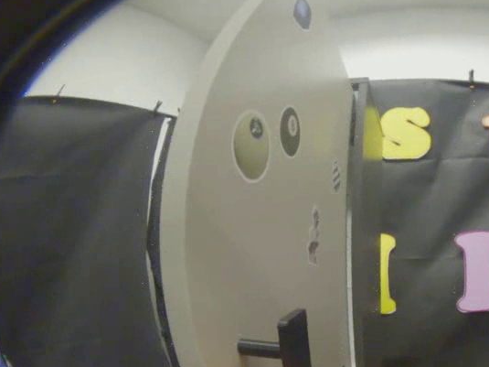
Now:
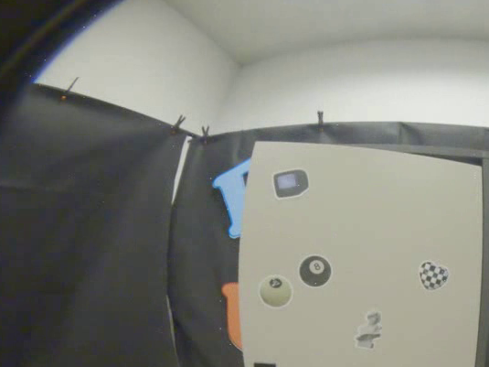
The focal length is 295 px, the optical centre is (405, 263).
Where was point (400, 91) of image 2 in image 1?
[355, 55]
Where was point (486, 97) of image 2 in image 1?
[441, 52]
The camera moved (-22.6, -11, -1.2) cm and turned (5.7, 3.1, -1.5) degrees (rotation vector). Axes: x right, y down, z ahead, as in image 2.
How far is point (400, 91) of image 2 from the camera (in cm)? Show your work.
Match in image 1: (355, 55)
Lens distortion: too large to triangulate
Depth: about 104.9 cm
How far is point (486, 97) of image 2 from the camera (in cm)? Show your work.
Match in image 1: (441, 52)
Lens distortion: too large to triangulate
Depth: about 104.5 cm
